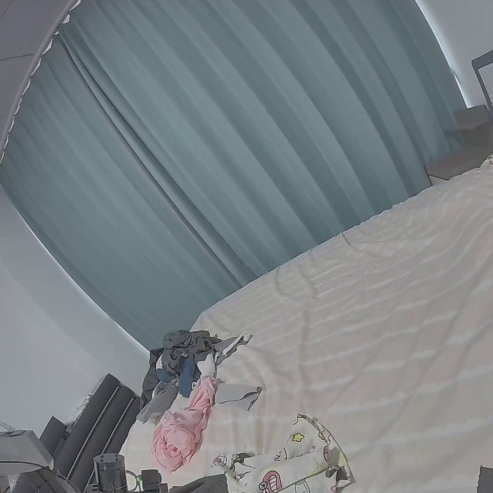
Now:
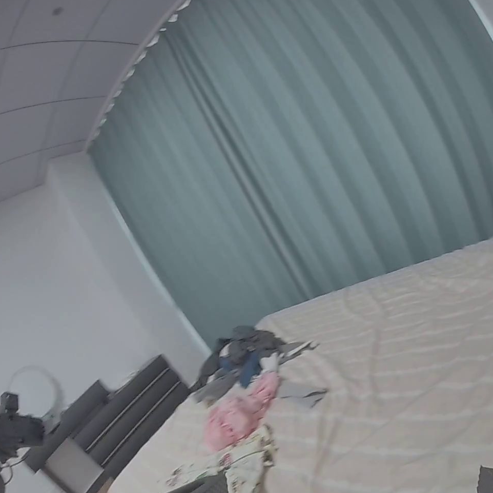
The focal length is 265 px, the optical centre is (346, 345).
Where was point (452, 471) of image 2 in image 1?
[389, 467]
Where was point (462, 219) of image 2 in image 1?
[390, 180]
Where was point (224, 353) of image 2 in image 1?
[159, 365]
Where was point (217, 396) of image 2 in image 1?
[161, 412]
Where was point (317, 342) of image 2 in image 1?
[250, 334]
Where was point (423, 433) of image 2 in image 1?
[356, 425]
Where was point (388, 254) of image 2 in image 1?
[318, 227]
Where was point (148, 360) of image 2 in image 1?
[97, 382]
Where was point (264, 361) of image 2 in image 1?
[200, 365]
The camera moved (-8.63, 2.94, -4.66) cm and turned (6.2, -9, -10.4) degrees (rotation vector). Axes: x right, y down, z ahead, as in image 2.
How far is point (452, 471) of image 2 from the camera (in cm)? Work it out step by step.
Same point in image 1: (389, 467)
Lens distortion: too large to triangulate
Depth by eye ≈ 37.6 cm
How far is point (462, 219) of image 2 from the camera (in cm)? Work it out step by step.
Same point in image 1: (390, 180)
Lens distortion: too large to triangulate
Depth by eye ≈ 138.5 cm
